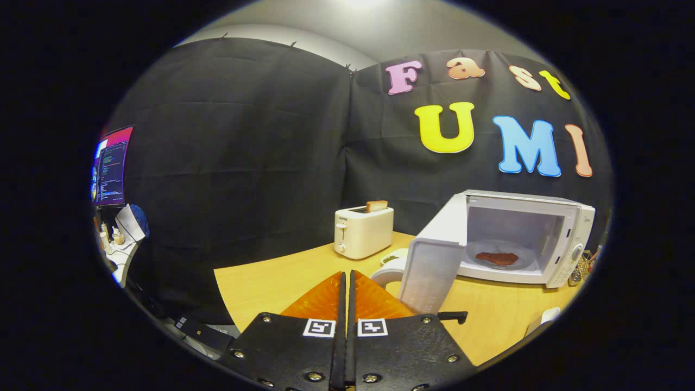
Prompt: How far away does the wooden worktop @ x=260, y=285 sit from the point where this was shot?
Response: 36.8 cm

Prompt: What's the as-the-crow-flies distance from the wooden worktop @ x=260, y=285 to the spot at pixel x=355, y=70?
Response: 164.7 cm

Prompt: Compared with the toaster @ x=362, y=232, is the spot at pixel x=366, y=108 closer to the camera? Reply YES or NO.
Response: NO

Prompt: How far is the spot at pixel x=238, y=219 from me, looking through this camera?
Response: 74.8 cm

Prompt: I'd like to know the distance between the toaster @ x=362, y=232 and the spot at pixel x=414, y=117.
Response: 73.8 cm

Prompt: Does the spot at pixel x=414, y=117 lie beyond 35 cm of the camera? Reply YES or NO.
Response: YES

